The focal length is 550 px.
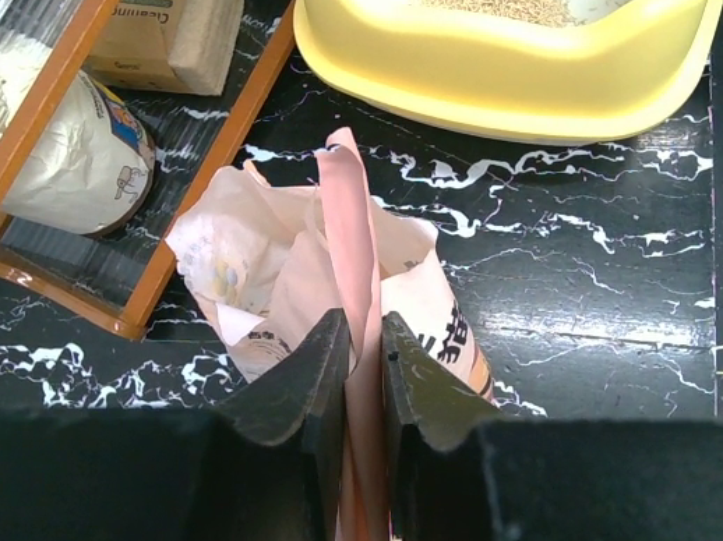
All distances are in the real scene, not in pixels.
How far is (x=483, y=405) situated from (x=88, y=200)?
38.9 cm

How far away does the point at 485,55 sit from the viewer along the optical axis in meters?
0.305

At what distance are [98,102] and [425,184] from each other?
24.9 cm

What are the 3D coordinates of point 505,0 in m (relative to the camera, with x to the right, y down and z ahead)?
(0.120, -0.225, 0.442)

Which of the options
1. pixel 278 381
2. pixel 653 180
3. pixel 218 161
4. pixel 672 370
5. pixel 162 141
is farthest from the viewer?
pixel 162 141

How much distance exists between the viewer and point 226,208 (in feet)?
0.766

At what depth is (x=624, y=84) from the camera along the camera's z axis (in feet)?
1.005

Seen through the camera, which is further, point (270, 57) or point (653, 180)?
point (270, 57)

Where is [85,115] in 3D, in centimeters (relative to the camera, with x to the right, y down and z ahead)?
(-18.5, -10.4, 36.2)

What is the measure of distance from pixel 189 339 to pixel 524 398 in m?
0.266

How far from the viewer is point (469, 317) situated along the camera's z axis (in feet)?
1.342

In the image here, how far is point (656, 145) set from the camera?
40.7 centimetres

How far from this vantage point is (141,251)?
18.45 inches

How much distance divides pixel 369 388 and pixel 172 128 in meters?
0.434

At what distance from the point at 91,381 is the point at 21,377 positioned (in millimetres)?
68

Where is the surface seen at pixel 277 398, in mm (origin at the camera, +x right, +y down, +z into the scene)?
(-13, 20, 86)

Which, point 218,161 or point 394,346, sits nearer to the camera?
point 394,346

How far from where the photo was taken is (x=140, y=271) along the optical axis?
46.5 cm

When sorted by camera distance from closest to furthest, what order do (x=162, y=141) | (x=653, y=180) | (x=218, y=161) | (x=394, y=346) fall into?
(x=394, y=346) < (x=653, y=180) < (x=218, y=161) < (x=162, y=141)

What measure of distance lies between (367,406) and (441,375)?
25 mm

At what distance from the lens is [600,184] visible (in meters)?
0.410

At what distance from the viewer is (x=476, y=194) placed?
42.6 cm

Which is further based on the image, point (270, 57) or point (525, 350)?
point (270, 57)
